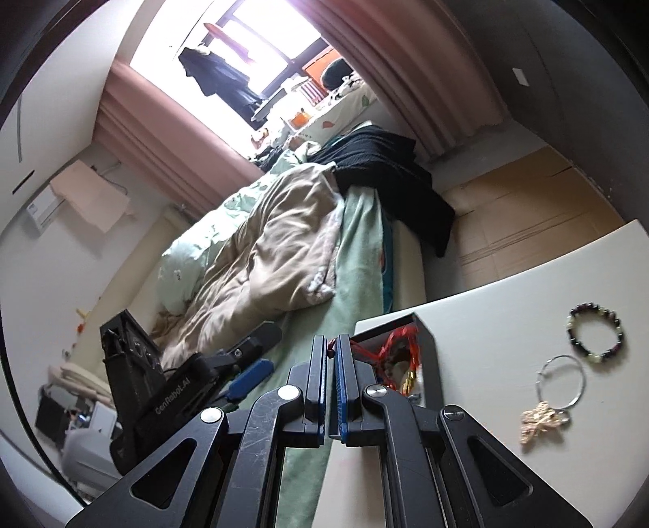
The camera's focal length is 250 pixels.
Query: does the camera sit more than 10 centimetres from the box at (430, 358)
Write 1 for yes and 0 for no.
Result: 1
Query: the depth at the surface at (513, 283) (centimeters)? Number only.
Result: 22.7
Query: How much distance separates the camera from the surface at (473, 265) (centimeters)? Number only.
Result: 78.6
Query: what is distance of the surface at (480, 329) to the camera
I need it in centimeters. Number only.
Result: 23.2
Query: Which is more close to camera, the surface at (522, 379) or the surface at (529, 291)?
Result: surface at (522, 379)
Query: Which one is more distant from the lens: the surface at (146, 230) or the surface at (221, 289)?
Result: surface at (146, 230)
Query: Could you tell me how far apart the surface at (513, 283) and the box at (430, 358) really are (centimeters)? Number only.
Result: 13.0
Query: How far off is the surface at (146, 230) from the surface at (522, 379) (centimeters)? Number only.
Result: 267.2
